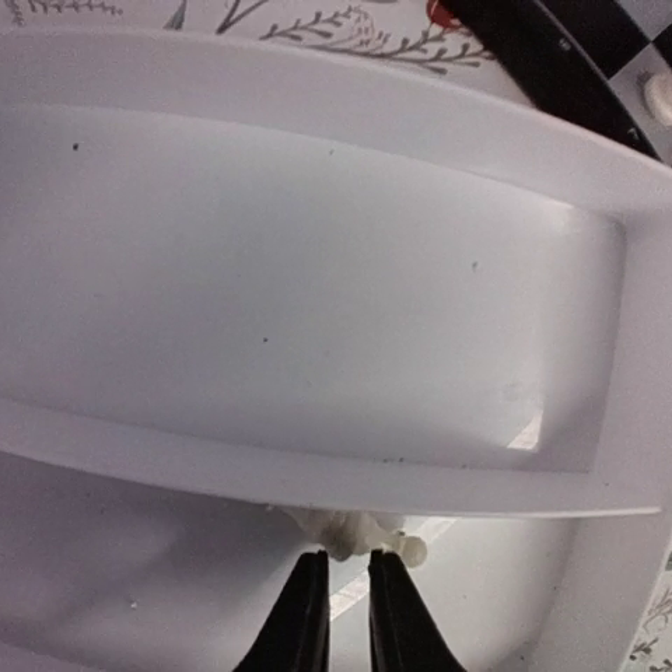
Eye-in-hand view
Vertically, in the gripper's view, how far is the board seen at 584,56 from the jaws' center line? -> You need 10.9 cm up.
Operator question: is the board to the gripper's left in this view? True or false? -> false
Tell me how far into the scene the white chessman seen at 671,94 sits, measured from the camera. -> The depth is 10.5 cm.
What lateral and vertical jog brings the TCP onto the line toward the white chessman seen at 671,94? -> 9.3 cm to the right and 10.3 cm up should do it.
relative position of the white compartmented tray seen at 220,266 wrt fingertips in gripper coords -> To get to the white compartmented tray: 3.0 cm to the left, 5.4 cm up and 4.0 cm forward.
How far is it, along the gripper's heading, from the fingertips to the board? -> Something like 6.8 cm.
